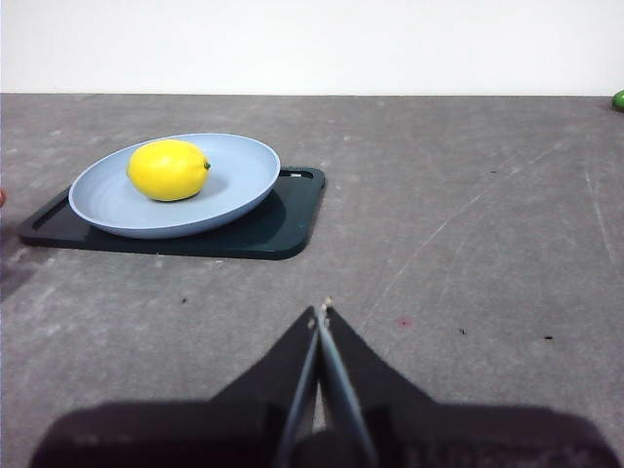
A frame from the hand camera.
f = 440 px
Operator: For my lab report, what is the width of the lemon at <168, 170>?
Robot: 7.2 cm
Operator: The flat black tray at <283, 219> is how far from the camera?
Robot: 40.4 cm
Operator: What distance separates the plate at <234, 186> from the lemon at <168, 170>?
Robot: 7.3 cm
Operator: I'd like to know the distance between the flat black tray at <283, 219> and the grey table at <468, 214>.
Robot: 17.2 cm
